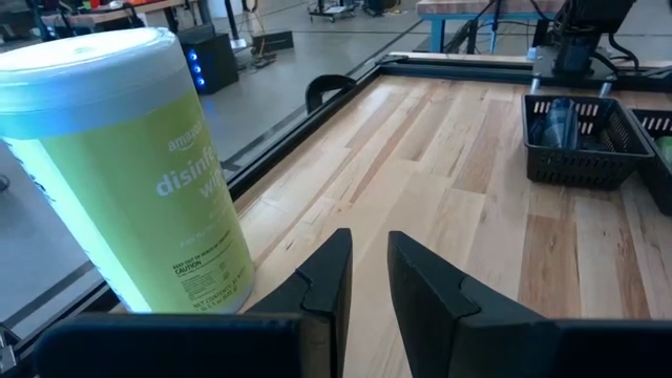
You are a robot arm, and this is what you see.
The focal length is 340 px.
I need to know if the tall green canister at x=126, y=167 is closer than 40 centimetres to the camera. Yes
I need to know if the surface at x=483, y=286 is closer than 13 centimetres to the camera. Yes
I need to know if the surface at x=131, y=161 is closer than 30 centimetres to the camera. Yes
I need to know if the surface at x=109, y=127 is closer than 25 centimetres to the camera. Yes
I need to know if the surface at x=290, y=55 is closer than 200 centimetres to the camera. No
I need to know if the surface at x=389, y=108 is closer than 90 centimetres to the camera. Yes
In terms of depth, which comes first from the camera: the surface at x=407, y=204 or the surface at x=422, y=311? The surface at x=422, y=311
